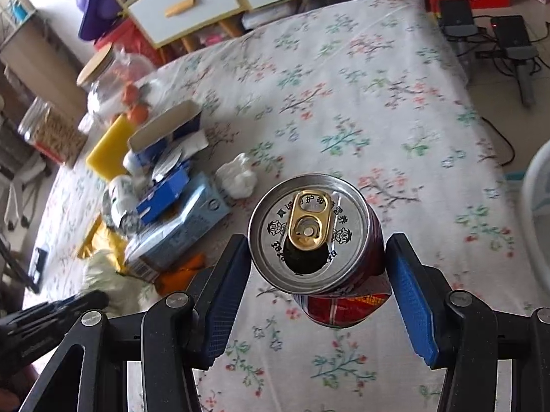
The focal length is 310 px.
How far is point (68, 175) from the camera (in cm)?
47.3
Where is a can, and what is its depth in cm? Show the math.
Position in the image: (316, 240)
Edge pixels: (276, 288), (372, 209)
Size in the image = sqrt((372 - 276)**2 + (288 - 209)**2) = 124 px
Real size ~ 4.5 cm
Depth = focal length * real size / size in the image = 310 * 4.5 / 124 = 11.2 cm
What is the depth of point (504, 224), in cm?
20.0
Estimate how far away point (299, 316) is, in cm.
21.5
